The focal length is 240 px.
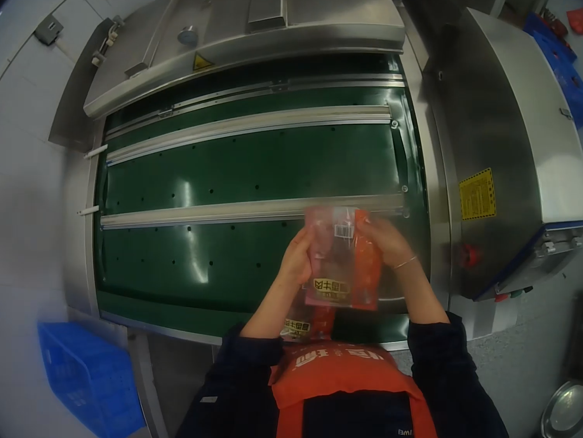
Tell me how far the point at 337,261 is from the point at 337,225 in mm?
71

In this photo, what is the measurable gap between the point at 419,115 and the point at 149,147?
912 millimetres

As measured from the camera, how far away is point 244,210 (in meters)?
0.647

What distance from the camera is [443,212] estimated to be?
0.566m

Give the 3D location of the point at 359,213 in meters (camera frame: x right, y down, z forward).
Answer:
(0.130, -0.012, 0.447)

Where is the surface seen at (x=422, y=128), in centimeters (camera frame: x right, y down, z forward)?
(37.0, -26.2, 57.4)

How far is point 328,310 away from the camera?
1.910 feet

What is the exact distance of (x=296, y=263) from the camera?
442 mm

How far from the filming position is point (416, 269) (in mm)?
379

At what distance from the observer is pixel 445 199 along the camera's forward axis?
1.857 feet

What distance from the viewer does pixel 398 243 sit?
1.297ft

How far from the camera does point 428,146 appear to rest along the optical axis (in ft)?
1.871

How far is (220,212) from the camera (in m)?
0.658

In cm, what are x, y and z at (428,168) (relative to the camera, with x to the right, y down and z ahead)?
(37.5, -14.0, 57.0)

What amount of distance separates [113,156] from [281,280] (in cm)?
88.7
